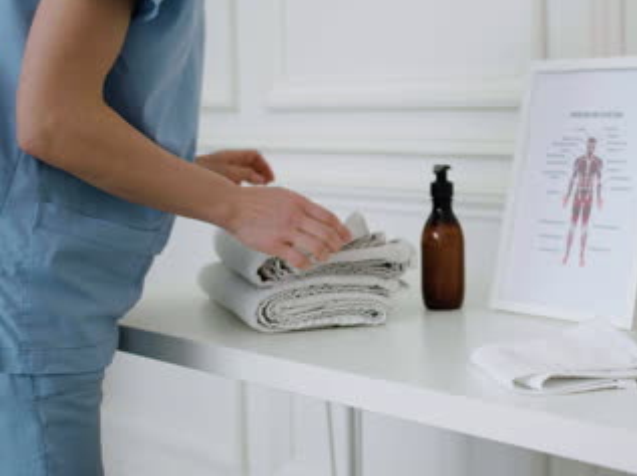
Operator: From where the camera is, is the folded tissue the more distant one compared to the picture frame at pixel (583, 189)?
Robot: no
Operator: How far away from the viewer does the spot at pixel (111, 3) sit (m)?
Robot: 1.76 m
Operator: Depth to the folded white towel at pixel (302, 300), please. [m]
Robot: 2.02 m
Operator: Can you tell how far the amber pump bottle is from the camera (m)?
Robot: 2.12 m
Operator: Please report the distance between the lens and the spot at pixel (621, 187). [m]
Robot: 2.03 m
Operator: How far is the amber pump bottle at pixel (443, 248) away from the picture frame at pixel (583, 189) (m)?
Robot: 0.19 m
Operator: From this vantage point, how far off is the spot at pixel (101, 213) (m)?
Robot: 1.91 m
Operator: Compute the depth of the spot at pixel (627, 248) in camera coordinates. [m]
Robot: 2.00 m
